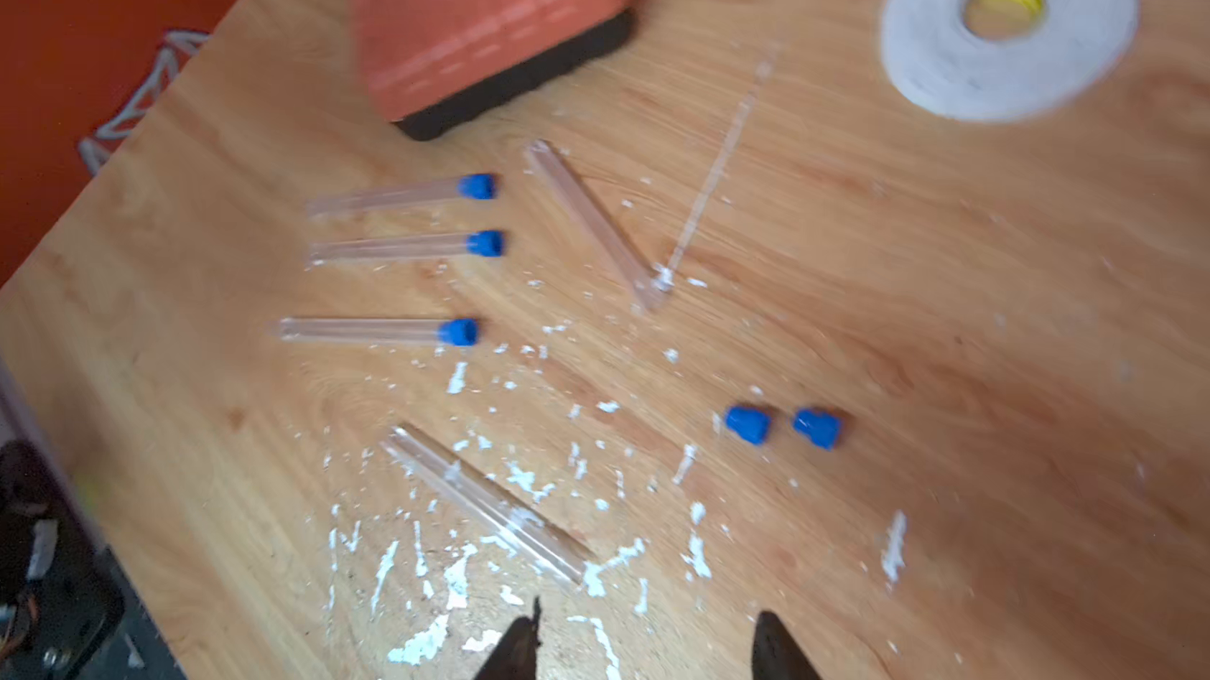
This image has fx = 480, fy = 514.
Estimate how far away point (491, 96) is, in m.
0.346
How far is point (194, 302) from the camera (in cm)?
38.1
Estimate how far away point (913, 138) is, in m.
0.275
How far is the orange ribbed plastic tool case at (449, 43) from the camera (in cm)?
32.6
